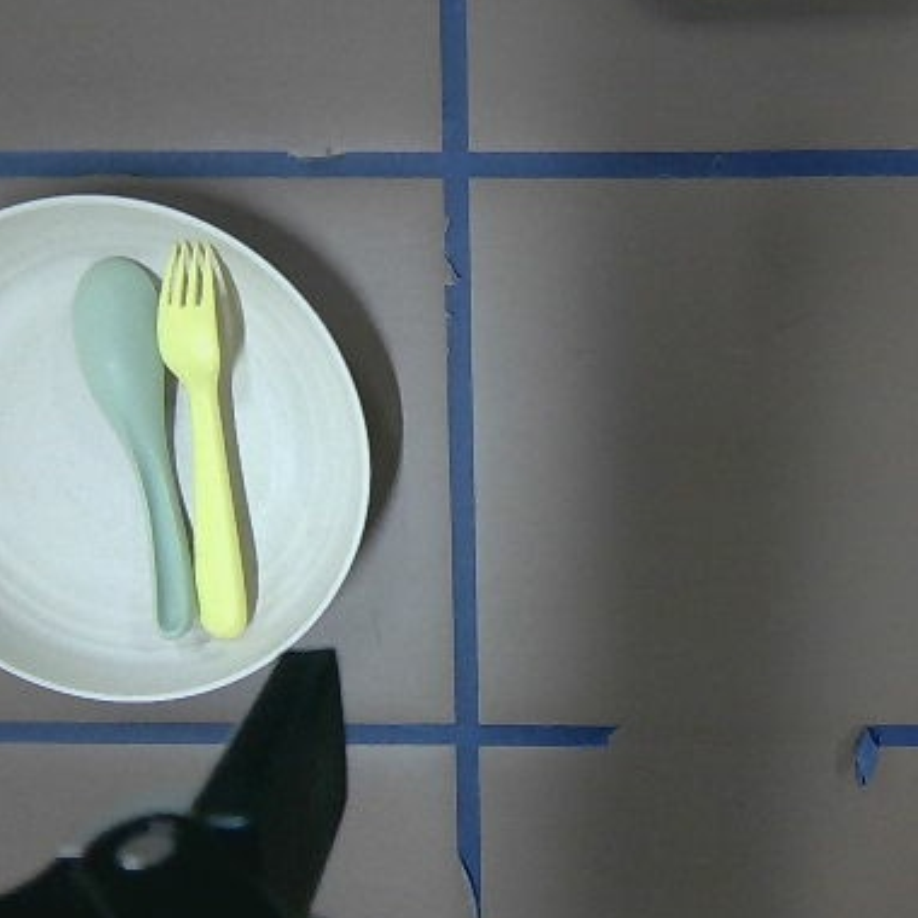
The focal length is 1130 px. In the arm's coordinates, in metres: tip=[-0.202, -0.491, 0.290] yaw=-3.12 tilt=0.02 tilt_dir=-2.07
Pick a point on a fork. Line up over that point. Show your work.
Fork: pixel (187, 298)
Spot straight below the gripper: (635, 359)
Gap right in the picture: about -0.168 m
Gap up in the picture: about 0.028 m
Picture right, in the arm's axes = (cos(yaw), sin(yaw)) = (cos(-3.12), sin(-3.12)) = (-1.000, -0.022)
Picture up, in the arm's axes = (-sin(yaw), cos(yaw)) = (0.022, -1.000)
Move = gap right * picture right + gap up * picture up = -0.168 * (-1.000, -0.022) + 0.028 * (0.022, -1.000) = (0.169, -0.024) m
New position = tip + move = (-0.202, -0.491) + (0.169, -0.024) = (-0.033, -0.515) m
Length of the move = sqrt(0.169^2 + (-0.024)^2) = 0.171 m
Already lined up (within 0.02 m)? 0.171 >= 0.02, so no
